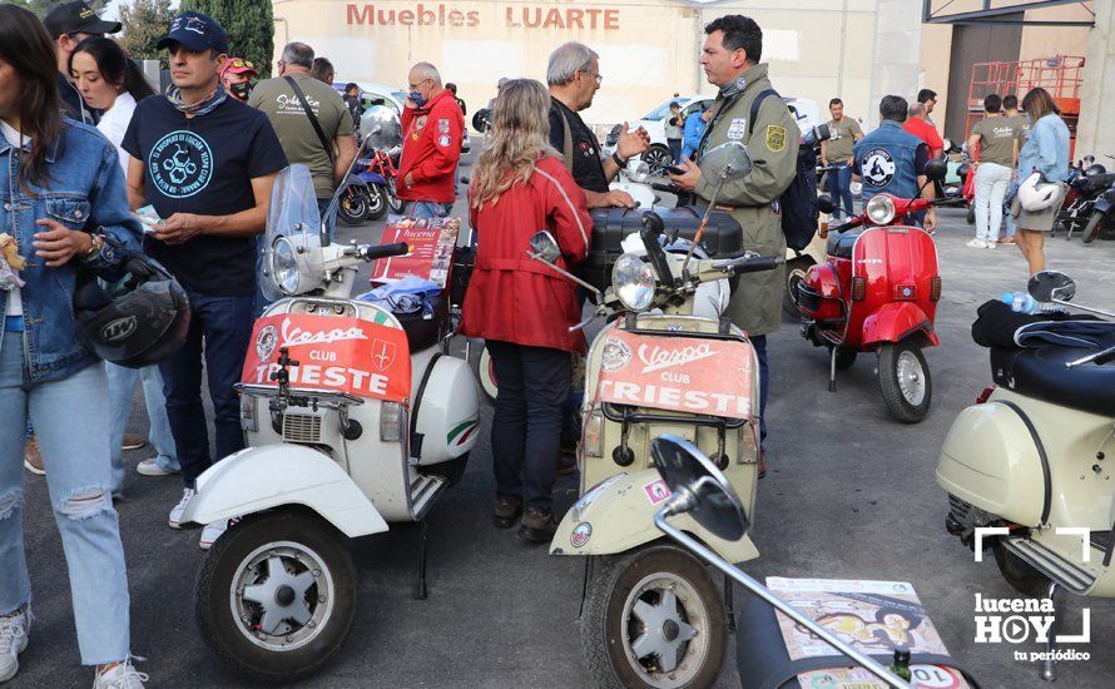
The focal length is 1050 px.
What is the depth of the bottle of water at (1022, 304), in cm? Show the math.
Edges: (1000, 298), (1043, 307)
True size ~ 15.4 cm
Size in the image = sqrt((1043 - 1000)**2 + (307 - 298)**2) = 44 px
Distance = focal length * true size / size in the image = 1050 * 15.4 / 44 = 367.5 cm
